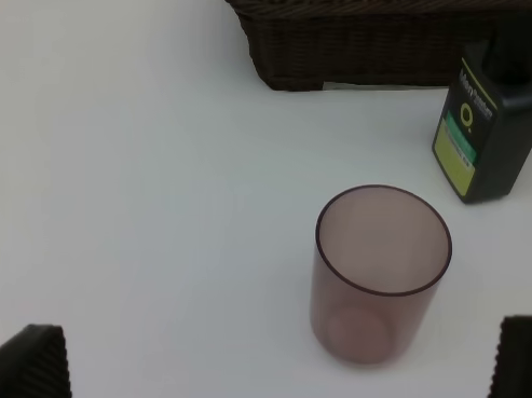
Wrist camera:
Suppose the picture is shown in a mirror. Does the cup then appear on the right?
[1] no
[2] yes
1
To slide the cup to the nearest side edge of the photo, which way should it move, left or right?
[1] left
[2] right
2
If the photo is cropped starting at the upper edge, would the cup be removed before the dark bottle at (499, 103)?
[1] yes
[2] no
2
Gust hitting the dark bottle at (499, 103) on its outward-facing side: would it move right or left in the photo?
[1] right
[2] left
2
